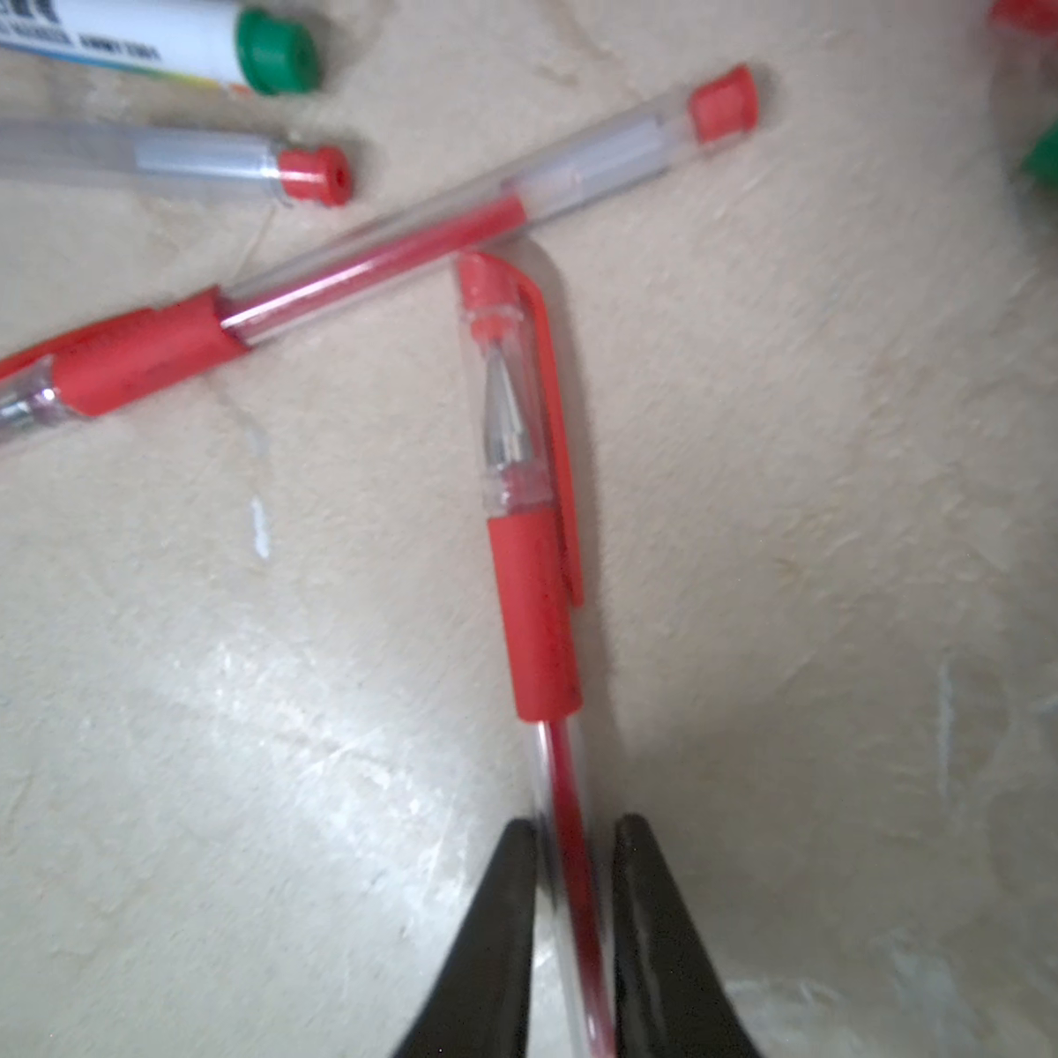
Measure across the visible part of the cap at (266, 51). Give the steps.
Real size ≈ 1.1 cm
Edge pixels: (237, 53), (314, 48)
Size in pixels = sqrt((314 - 237)^2 + (53 - 48)^2) = 77 px
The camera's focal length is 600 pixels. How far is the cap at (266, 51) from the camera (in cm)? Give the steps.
Depth = focal length * real size / size in pixels = 600 * 1.1 / 77 = 8.6 cm
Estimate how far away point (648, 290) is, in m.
0.09
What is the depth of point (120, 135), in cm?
9.7
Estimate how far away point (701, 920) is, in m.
0.10
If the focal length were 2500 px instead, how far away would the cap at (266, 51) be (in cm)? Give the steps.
Depth = focal length * real size / size in pixels = 2500 * 1.1 / 77 = 35.7 cm
